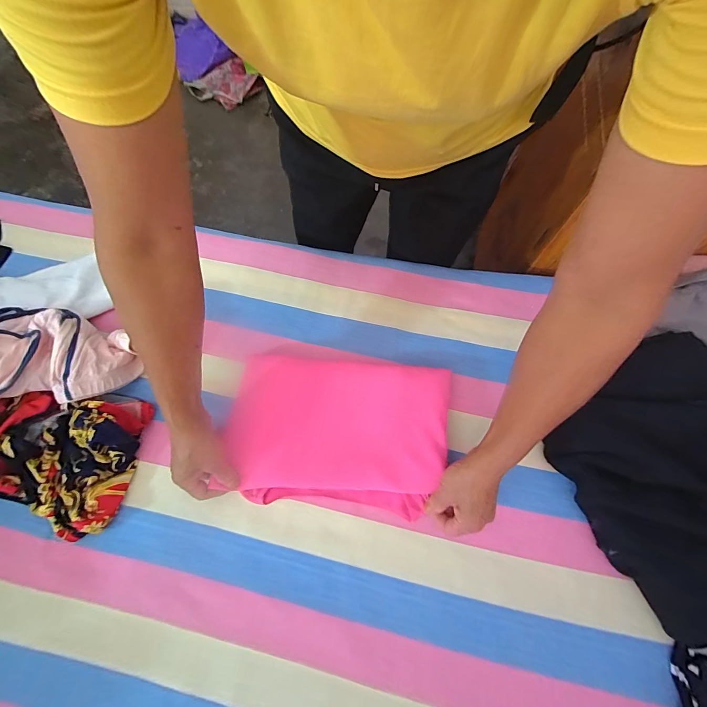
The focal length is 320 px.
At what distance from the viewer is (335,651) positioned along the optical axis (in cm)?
39.6

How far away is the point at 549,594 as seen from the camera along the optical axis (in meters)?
0.40

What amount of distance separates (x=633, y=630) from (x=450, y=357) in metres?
0.37

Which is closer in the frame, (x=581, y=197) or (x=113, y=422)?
(x=113, y=422)

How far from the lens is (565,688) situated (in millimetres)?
354

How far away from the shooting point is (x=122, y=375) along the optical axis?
17.81 inches

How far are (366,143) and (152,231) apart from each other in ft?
0.80

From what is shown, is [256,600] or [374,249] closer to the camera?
[256,600]

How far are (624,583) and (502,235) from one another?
2.224 feet

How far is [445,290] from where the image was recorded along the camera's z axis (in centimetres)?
55.3

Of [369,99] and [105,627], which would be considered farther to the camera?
[105,627]

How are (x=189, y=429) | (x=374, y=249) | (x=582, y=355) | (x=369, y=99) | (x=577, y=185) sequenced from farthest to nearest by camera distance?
(x=374, y=249) → (x=577, y=185) → (x=189, y=429) → (x=582, y=355) → (x=369, y=99)

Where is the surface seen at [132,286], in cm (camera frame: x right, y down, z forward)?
(-19.7, -6.0, 28.8)

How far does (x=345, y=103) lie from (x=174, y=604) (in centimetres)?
57.0

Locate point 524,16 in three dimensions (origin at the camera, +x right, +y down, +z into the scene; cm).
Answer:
(8.7, -17.2, 16.5)

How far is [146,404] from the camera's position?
45.3cm

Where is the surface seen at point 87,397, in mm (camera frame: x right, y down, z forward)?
(-354, 59, 433)

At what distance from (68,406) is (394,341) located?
1.512ft

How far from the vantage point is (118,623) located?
0.41 metres

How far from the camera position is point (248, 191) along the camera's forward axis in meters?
1.24

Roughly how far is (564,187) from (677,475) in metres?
0.42

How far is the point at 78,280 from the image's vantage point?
51.3 cm

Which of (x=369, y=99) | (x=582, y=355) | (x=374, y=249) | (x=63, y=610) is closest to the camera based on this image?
(x=369, y=99)
